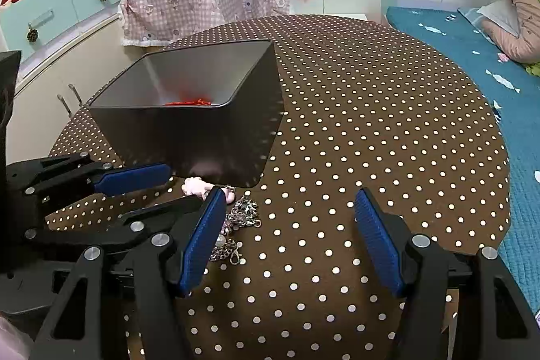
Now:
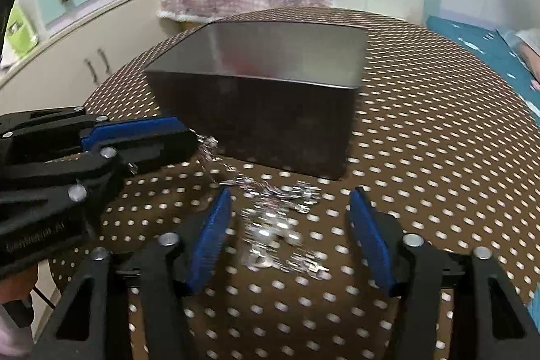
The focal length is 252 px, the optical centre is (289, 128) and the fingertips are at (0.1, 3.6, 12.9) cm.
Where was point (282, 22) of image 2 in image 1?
[209, 46]
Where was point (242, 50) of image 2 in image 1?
[180, 78]
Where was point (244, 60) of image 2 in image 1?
[183, 86]
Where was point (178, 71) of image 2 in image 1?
[115, 107]
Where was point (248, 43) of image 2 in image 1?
[184, 69]
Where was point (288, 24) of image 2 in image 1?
[214, 46]
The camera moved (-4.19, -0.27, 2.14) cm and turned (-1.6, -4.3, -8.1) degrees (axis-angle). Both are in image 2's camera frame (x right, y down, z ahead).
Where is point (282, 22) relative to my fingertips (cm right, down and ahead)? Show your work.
In image 1: (209, 46)
Lens distortion: too large to triangulate
Estimated depth ≈ 19.3 cm
Right of the camera ≈ -0.6 cm
Down from the camera ≈ -8.6 cm
From the fingertips = (right, down, depth) − fingertips = (-0.6, -8.6, 19.3) − (0.1, 3.6, 12.9) = (-0.7, -12.2, 6.4) cm
Between the fingers? no
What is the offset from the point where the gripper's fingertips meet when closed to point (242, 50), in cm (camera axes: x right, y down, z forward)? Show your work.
In image 1: (180, 78)
Lens distortion: too large to triangulate
Estimated depth ≈ 15.5 cm
Right of the camera ≈ -3.0 cm
Down from the camera ≈ -5.0 cm
From the fingertips = (right, down, depth) − fingertips = (-3.0, -5.0, 15.5) − (0.1, 3.6, 12.9) = (-3.1, -8.6, 2.6) cm
Between the fingers? no
